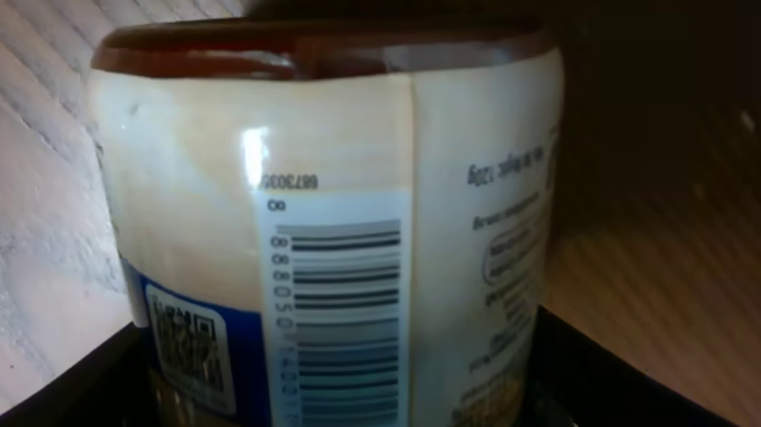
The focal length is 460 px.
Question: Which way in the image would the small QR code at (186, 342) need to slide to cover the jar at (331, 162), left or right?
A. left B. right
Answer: B. right

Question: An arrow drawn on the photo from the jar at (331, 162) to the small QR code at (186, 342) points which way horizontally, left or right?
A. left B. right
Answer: A. left

